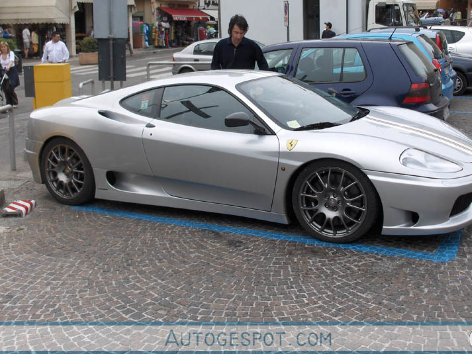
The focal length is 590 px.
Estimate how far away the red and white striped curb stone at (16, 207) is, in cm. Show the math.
Edge pixels: (3, 208), (34, 208)
Physical size ≈ 30.6 cm
Size in the image = 34 - 3 = 31 px
Depth = focal length × physical size / size in the image = 590 × 30.6 / 31 = 582.4 cm
